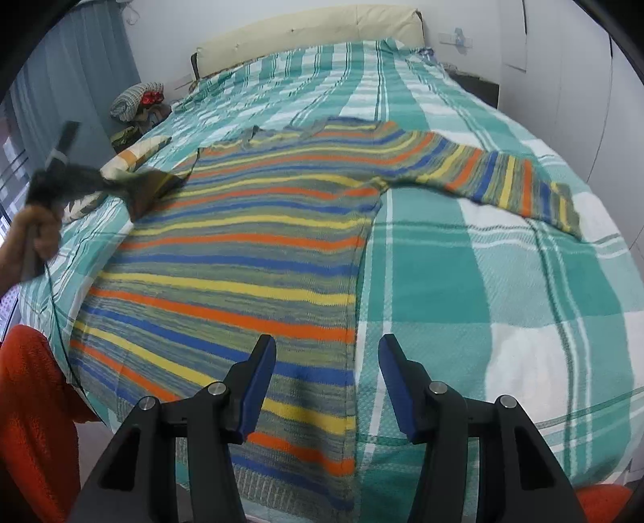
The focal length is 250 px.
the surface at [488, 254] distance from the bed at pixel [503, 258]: 1.5 cm
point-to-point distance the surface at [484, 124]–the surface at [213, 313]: 50.4 cm
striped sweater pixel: [250, 241]
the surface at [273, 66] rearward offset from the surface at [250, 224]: 79.1 cm
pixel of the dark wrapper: not found
